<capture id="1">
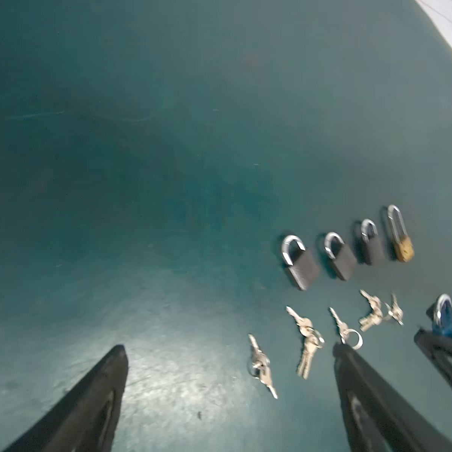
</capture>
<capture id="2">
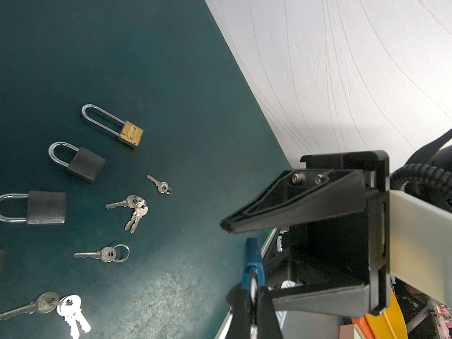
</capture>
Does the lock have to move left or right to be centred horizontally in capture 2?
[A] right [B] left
A

